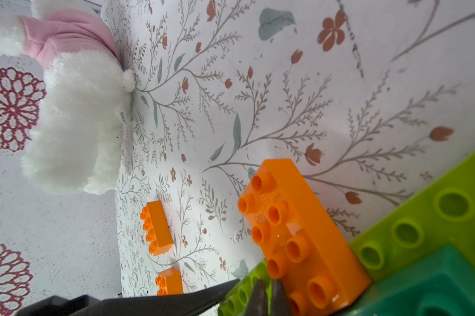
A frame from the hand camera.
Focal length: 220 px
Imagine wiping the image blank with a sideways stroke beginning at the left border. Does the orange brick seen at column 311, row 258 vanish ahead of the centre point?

no

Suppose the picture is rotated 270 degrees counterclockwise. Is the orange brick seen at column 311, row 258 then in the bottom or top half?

bottom

